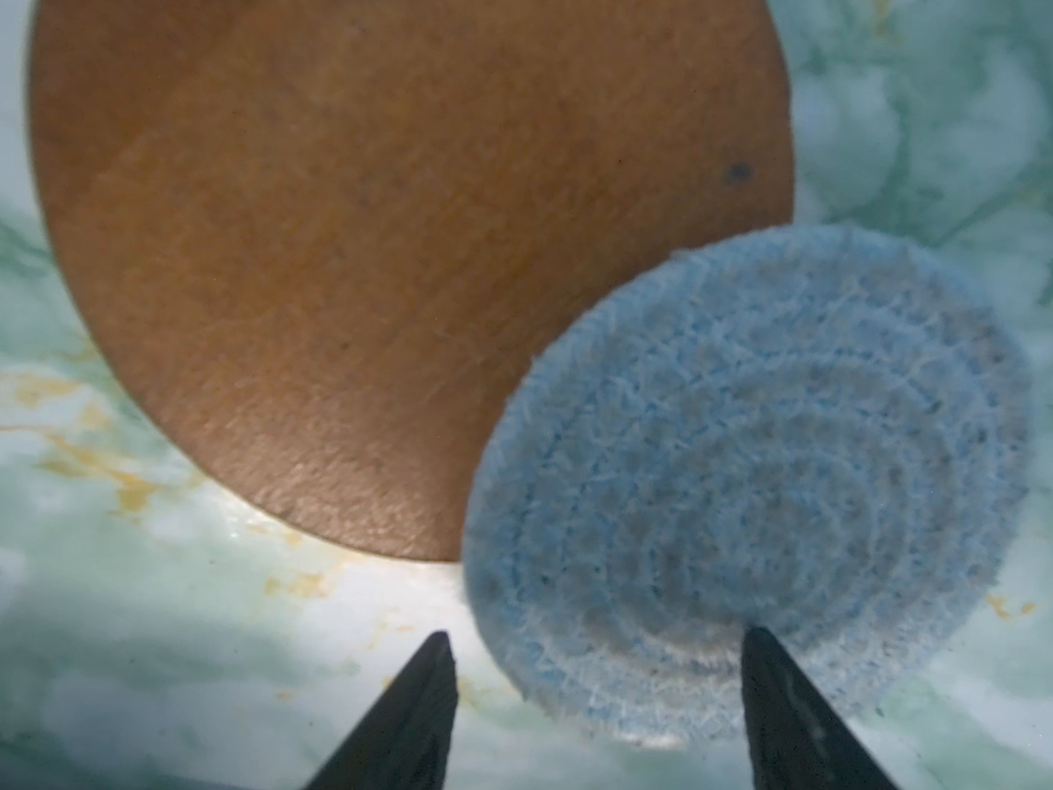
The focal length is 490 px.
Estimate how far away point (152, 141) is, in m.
0.072
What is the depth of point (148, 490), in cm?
9.7
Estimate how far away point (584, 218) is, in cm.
7.7
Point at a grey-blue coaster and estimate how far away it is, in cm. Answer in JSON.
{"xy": [757, 452], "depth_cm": 8.3}
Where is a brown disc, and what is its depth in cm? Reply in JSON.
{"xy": [368, 151], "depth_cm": 7.3}
